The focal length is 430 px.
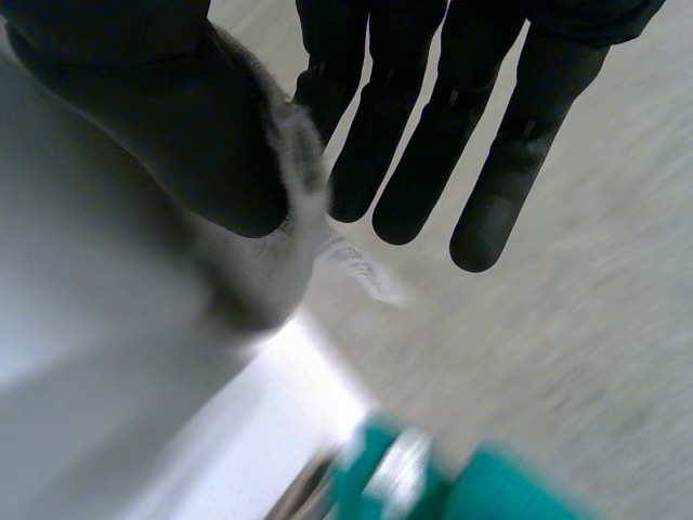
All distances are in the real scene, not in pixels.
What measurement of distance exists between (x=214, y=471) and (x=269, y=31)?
0.50 m

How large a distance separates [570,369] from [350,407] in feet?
0.94

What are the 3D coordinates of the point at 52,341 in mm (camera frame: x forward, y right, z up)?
(252, -173, -51)

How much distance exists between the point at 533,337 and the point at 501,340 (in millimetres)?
39

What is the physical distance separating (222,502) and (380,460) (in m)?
0.11

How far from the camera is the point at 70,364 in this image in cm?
25.4

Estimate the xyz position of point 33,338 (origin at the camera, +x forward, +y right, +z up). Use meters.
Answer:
(0.244, -0.179, -0.047)

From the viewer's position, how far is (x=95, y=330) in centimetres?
27.8

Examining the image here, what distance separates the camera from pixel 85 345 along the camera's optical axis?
0.27 meters

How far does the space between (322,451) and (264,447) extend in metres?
0.08

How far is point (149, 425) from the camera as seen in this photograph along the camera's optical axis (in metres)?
0.27

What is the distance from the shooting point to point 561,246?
52.3 cm

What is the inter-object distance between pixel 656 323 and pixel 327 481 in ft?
1.50

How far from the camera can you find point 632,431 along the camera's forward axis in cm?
53.4

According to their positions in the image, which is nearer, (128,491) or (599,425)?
(128,491)

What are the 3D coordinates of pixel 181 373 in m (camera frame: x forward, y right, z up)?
(0.320, -0.122, -0.088)

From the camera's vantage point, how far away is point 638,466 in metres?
0.54

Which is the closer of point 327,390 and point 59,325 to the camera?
point 59,325

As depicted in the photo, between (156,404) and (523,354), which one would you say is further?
(523,354)

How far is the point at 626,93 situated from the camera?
1.581ft

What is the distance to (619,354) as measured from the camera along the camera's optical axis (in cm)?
52.4
